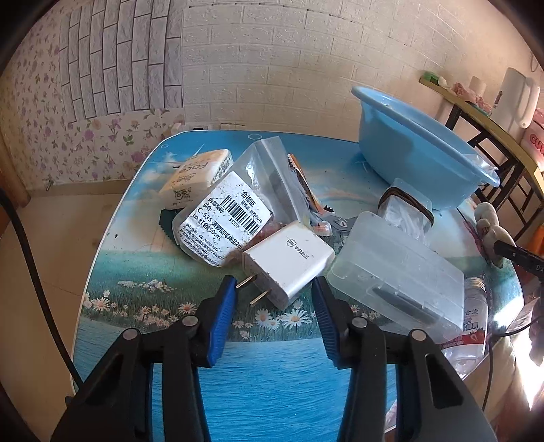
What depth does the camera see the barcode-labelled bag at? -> 114mm
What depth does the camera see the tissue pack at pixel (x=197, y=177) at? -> 142mm
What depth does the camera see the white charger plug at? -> 116mm
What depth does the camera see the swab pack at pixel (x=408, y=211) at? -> 159mm
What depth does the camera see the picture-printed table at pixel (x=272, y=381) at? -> 91mm
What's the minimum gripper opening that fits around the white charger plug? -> 47mm
